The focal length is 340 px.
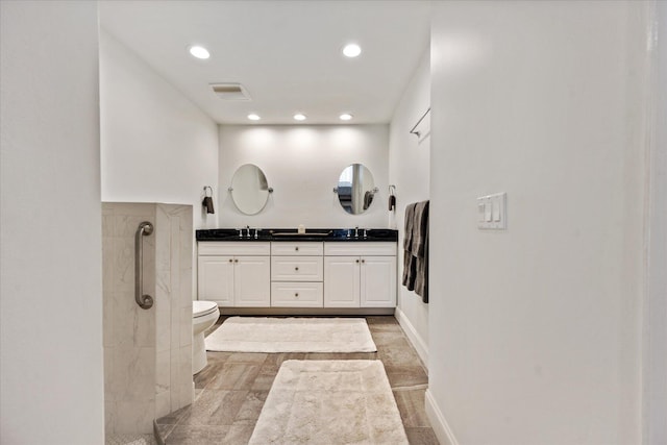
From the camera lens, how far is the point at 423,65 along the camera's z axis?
251 cm

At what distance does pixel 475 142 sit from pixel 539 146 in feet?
1.31

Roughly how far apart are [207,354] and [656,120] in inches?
111

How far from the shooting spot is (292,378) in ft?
7.16

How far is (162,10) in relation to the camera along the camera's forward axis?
2021mm

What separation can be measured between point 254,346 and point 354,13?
2510 millimetres

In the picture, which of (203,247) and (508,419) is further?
(203,247)

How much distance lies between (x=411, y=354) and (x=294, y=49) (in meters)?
2.43

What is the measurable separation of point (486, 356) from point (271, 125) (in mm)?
3820

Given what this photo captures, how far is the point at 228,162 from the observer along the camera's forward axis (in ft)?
14.2

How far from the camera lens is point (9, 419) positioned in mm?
589

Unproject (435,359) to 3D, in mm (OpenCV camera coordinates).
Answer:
(509, 684, 1707)

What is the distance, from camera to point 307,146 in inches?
169

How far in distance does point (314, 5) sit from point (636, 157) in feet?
6.44

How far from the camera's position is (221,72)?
282cm

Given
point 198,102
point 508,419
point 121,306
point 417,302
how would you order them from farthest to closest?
point 198,102
point 417,302
point 121,306
point 508,419

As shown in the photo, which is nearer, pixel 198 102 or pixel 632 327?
pixel 632 327

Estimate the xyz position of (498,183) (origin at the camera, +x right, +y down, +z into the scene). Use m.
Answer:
(0.50, -0.12, 1.03)

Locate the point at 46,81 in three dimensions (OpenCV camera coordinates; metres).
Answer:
(-0.57, -0.28, 0.67)

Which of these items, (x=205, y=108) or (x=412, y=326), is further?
(x=205, y=108)

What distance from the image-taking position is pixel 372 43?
2.38 m

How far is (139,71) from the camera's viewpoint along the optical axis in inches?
102

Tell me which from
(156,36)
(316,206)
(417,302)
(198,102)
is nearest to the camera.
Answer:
(156,36)
